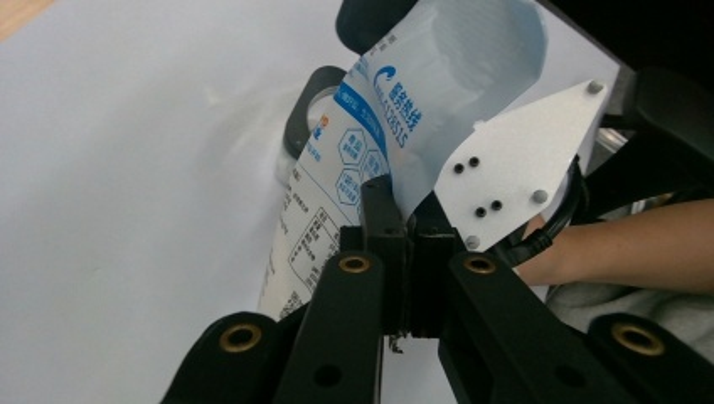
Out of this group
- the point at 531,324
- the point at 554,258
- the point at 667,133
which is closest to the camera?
the point at 531,324

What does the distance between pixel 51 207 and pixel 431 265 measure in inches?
11.45

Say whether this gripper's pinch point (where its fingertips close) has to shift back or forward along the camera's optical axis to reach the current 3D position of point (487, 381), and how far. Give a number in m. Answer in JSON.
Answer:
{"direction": "back", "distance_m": 0.046}

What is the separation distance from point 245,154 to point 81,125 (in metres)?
0.123

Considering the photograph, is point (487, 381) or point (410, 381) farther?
point (410, 381)

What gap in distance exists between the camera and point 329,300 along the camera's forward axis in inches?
2.53

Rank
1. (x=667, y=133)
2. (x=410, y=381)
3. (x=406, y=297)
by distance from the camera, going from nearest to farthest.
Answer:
(x=406, y=297) < (x=410, y=381) < (x=667, y=133)

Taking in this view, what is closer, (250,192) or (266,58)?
(250,192)

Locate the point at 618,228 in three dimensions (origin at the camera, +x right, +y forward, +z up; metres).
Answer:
(0.216, 0.296, -0.022)

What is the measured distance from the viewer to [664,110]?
37.6cm

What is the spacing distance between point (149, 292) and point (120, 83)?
0.171 m

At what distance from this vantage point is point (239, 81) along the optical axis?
32.6 centimetres

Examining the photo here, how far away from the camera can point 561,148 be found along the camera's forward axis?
0.149m

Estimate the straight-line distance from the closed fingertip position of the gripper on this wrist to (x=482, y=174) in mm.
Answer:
64

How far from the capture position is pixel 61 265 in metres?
0.249

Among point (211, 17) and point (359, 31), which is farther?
point (211, 17)

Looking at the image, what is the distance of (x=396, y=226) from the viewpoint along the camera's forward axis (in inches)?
3.44

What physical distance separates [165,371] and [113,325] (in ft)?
0.155

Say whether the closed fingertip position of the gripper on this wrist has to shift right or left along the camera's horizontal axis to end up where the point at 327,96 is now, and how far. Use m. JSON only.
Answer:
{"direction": "left", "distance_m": 0.031}

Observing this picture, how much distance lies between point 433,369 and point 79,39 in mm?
397

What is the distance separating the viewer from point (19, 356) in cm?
22.9

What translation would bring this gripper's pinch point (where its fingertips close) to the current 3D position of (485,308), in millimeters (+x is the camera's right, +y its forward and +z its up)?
(11, -51, -12)

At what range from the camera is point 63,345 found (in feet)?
0.776

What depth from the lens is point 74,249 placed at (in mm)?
254

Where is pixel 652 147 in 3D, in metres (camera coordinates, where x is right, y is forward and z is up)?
(0.323, 0.392, 0.059)

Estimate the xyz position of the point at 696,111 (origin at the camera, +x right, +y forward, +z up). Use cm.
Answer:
(36.4, 38.7, 9.5)

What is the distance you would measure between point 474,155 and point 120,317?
0.253 m
